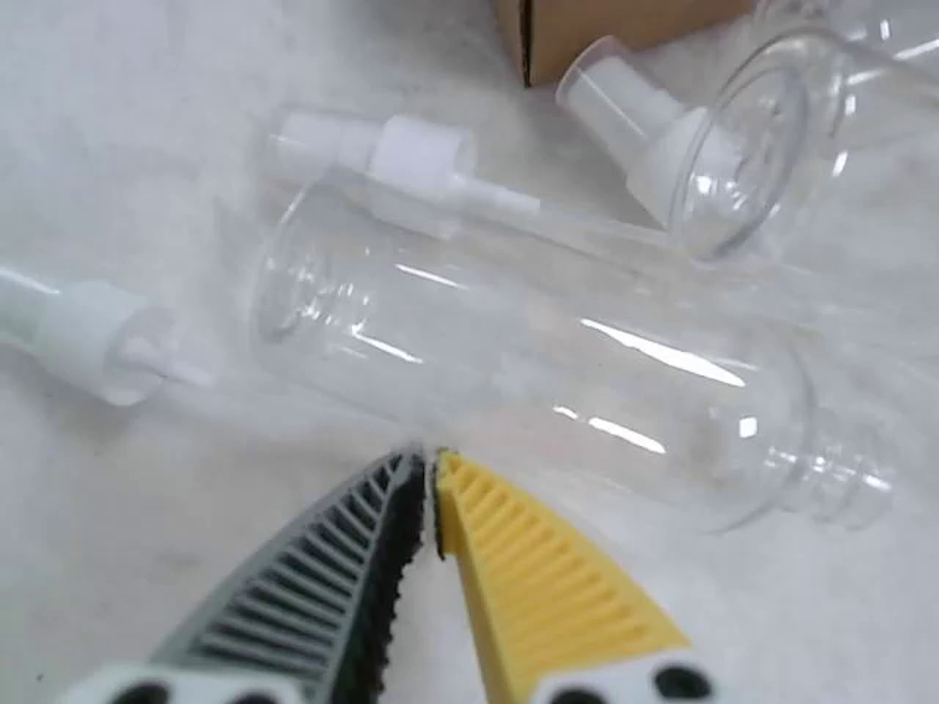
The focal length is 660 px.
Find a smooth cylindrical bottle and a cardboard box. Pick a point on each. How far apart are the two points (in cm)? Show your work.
Smooth cylindrical bottle: pixel (693, 409), depth ≈ 15.1 cm
Cardboard box: pixel (546, 33), depth ≈ 15.0 cm
Difference across the image ≈ 9.2 cm
Depth difference = 15.1 − 15.0 = 0.1 cm
Total distance = √(difference across the image² + depth difference²) = √(9.2² + 0.1²) = 9.2 cm
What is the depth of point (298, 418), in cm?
15.5
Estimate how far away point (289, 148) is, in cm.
16.6
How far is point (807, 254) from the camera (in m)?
0.156
